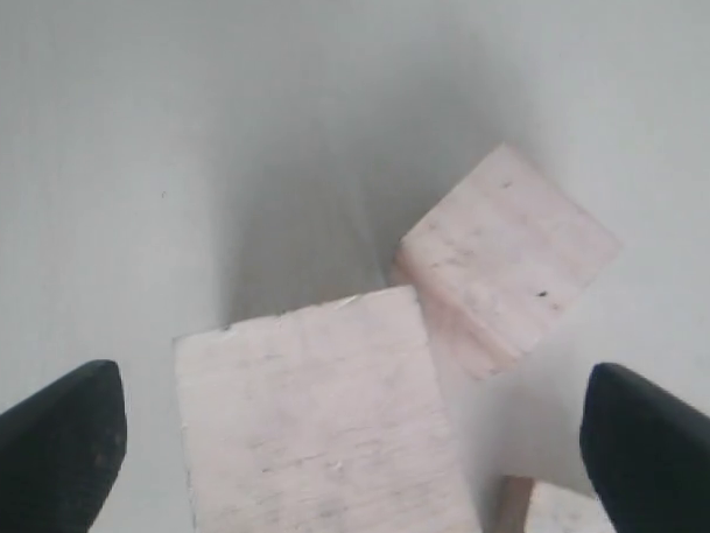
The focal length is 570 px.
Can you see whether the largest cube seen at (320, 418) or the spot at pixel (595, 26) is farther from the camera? The spot at pixel (595, 26)
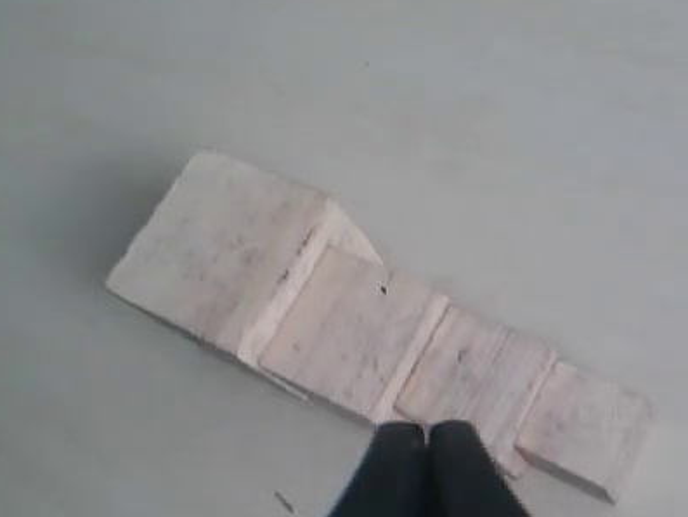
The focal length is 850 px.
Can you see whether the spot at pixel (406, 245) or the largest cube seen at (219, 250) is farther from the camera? The spot at pixel (406, 245)
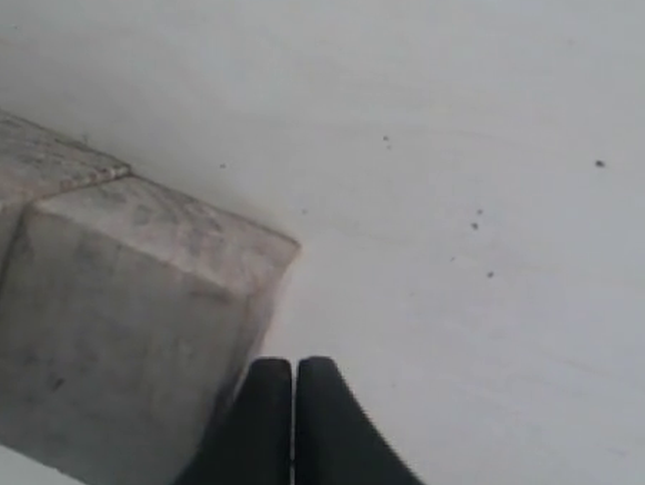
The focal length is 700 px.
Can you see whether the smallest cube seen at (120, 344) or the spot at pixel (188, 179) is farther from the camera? The spot at pixel (188, 179)
